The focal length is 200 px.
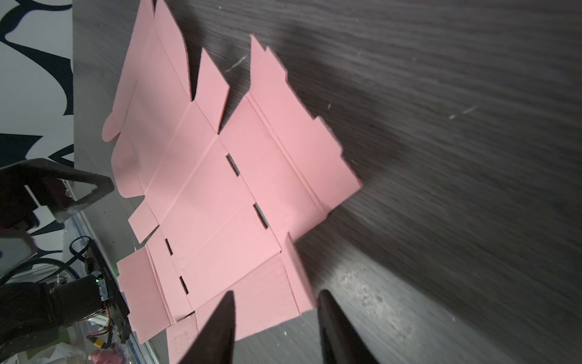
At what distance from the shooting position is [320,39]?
11.5 centimetres

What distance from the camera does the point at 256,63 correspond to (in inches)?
4.90

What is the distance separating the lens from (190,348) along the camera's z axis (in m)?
0.064

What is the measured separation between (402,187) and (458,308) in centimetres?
5.6

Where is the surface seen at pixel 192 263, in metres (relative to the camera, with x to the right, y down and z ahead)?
(-0.087, 0.076, 0.208)

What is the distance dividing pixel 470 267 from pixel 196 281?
0.696ft

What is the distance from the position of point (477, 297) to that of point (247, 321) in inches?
5.55

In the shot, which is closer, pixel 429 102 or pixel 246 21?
pixel 429 102

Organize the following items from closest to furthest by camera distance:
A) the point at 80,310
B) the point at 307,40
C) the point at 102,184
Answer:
the point at 307,40, the point at 102,184, the point at 80,310

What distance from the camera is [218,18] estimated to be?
15.6cm

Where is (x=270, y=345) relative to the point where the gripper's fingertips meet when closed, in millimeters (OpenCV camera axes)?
(-5, 70, 68)

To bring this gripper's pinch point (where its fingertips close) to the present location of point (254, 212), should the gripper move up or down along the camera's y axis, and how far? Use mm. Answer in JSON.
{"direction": "up", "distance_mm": 31}

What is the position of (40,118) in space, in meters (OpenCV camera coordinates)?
(-0.516, -0.134, 0.441)

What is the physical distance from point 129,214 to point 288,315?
282 mm

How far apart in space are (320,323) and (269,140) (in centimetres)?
10.0

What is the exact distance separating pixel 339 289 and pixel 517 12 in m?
0.138

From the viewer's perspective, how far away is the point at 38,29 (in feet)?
1.262

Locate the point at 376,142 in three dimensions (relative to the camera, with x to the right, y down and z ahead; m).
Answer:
(0.051, -0.020, 0.105)

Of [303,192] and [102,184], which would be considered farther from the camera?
[102,184]

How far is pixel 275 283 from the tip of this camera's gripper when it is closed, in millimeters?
50

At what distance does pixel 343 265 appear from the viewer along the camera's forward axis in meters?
0.121

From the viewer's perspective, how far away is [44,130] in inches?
17.91

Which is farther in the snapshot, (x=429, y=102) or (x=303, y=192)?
(x=303, y=192)

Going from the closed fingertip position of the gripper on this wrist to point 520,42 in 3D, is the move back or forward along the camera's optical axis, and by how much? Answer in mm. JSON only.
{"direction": "back", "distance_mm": 20}

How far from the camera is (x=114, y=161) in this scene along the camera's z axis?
0.968 feet

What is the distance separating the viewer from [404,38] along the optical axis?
0.307ft

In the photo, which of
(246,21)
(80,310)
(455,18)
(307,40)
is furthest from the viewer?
(80,310)
